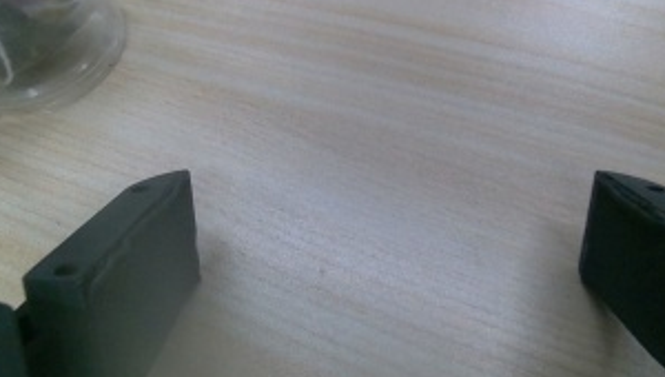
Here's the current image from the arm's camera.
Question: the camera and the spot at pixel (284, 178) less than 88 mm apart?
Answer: No.

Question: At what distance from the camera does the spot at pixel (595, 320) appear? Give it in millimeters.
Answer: 96 mm, roughly.

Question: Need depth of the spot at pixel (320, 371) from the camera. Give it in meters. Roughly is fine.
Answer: 0.09 m, roughly.

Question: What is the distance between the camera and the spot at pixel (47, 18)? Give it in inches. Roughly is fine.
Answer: 4 in, roughly.

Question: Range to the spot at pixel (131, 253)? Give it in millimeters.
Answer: Roughly 68 mm from the viewpoint.

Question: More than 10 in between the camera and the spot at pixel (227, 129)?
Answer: No.

